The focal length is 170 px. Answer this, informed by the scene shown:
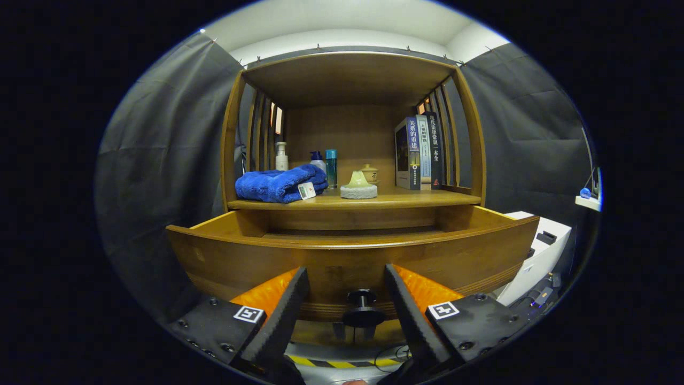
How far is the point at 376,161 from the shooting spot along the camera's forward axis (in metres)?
0.645

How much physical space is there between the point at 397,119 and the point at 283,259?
0.685m

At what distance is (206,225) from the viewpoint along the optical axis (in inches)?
8.70

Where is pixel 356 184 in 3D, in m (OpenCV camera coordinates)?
(0.019, -0.034, 0.344)

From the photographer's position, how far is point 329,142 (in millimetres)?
636

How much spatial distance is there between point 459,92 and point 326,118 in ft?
1.634

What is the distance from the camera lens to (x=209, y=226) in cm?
22.9

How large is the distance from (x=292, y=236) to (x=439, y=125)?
565 millimetres

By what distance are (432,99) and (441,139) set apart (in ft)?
0.571

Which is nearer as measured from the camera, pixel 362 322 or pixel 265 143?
pixel 362 322

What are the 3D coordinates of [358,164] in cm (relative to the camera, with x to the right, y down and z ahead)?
(4.3, -15.3, 64.8)

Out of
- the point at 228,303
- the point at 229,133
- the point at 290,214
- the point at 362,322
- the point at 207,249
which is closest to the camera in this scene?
the point at 228,303

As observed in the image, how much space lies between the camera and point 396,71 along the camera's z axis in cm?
33.8

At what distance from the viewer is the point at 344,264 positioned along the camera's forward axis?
0.145 metres

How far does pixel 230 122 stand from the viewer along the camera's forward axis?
28.9 cm

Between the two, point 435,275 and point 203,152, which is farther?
point 203,152

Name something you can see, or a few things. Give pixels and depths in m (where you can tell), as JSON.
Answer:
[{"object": "white box", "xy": [539, 256]}, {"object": "countertop", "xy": [406, 199], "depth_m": 0.321}, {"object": "wooden drawer", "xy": [256, 256], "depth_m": 0.145}, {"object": "small lidded jar", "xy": [369, 173], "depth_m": 0.564}, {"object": "white pump bottle", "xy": [281, 156], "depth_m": 0.556}, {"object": "blue-capped bottle", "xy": [317, 159], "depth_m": 0.572}]

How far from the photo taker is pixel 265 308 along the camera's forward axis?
7.5 centimetres
